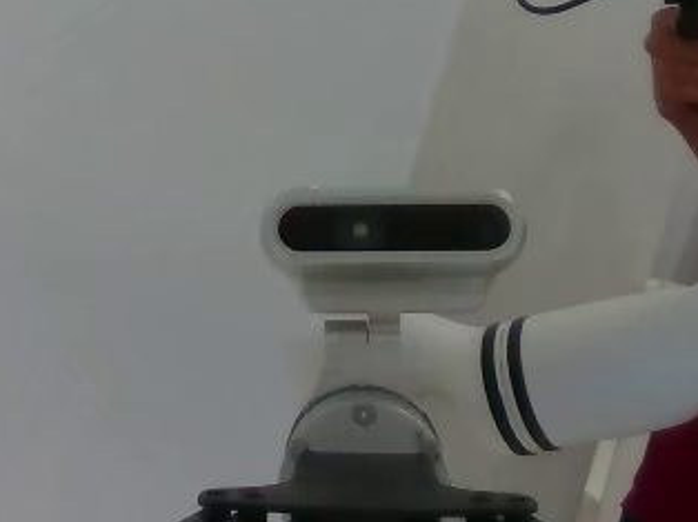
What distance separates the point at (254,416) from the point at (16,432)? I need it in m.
~0.159 m
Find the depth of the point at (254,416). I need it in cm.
Close to 90.3 cm.
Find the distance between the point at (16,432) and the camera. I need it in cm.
I'd say 89.9 cm.
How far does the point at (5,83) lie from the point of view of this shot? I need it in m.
Estimated at 0.884 m.
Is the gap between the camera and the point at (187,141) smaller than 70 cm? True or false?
False.
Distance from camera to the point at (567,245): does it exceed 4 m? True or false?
False.
